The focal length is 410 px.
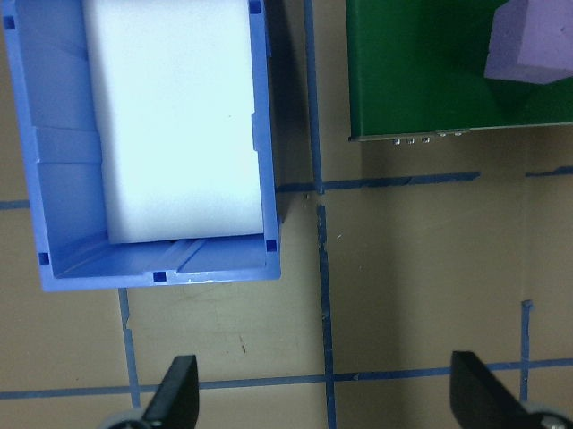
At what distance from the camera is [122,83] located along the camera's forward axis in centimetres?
43.3

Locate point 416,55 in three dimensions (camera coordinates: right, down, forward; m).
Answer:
(0.119, -0.150, 0.389)

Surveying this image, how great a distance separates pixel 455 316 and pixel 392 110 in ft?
0.874

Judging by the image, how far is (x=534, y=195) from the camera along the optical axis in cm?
47.6

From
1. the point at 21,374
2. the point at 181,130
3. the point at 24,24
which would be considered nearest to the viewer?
the point at 24,24

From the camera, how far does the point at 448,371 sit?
1.675 ft

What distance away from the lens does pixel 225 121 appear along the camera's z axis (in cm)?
43.8

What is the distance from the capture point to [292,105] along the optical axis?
463mm

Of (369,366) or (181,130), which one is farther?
(369,366)

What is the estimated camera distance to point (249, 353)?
0.509m

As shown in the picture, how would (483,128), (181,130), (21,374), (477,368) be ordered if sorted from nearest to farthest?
(477,368), (483,128), (181,130), (21,374)

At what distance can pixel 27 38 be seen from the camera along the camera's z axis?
33.4 centimetres

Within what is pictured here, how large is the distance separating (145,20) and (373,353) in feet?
1.492

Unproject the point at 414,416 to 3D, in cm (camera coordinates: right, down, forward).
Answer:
(15.7, 25.4, 52.0)

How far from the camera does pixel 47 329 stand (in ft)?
1.661

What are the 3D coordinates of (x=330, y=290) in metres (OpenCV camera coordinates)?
(0.049, 0.091, 0.496)

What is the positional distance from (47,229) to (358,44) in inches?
12.67

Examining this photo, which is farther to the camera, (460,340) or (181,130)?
(460,340)

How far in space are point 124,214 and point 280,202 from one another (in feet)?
0.567

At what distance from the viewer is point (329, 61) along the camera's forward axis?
0.455 metres

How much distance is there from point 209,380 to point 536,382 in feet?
1.331

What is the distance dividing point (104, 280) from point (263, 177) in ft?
0.524

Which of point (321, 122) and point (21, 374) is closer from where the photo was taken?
point (321, 122)
